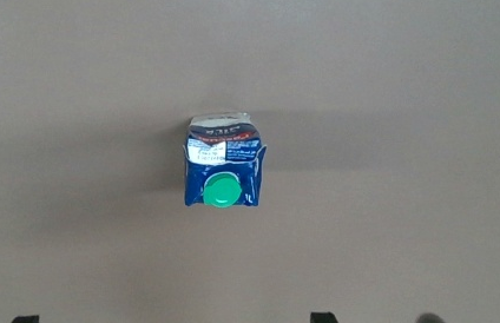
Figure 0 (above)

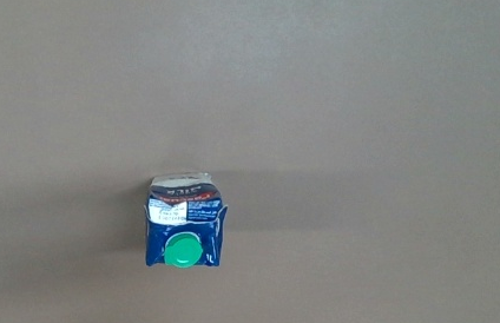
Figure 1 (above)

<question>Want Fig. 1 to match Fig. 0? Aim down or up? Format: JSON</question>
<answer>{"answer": "down"}</answer>
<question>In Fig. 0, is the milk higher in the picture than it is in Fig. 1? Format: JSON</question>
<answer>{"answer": "yes"}</answer>
